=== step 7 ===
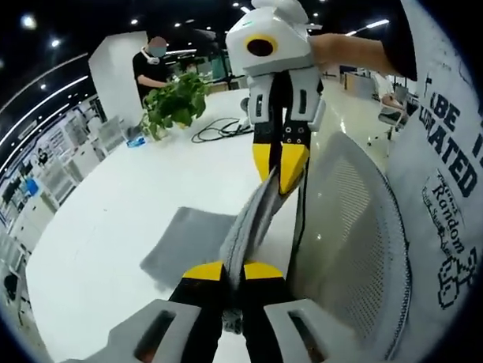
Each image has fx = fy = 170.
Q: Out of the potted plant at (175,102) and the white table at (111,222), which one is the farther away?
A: The potted plant
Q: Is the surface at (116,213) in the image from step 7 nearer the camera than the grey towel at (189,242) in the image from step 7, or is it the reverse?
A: The grey towel at (189,242) in the image from step 7
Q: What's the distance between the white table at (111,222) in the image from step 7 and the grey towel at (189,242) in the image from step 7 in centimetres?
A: 31.3 centimetres
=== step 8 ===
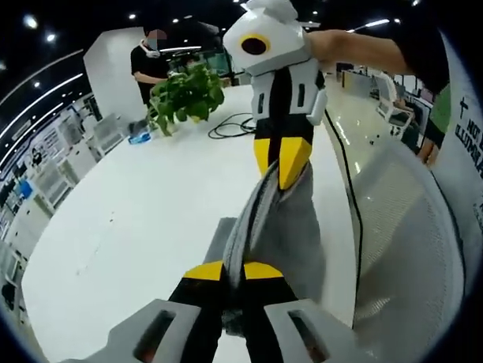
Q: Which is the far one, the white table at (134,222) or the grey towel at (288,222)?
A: The white table
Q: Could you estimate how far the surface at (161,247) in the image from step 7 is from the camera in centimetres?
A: 32.1 centimetres
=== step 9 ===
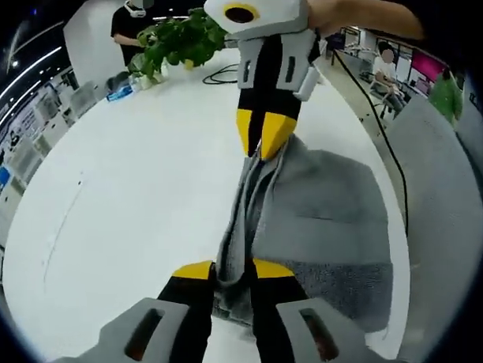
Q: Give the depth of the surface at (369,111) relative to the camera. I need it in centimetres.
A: 213.4 centimetres
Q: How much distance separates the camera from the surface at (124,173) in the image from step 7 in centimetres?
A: 62.5 centimetres
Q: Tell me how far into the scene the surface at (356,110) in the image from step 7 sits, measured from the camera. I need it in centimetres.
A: 294.5 centimetres
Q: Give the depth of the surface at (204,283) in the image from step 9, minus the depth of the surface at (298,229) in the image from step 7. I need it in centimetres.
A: -24.0 centimetres
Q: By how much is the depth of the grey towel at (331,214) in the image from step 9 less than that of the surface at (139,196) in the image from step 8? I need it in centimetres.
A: 29.7 centimetres
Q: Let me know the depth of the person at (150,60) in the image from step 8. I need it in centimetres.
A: 110.4 centimetres
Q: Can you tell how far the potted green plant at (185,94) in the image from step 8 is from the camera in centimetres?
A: 56.5 centimetres
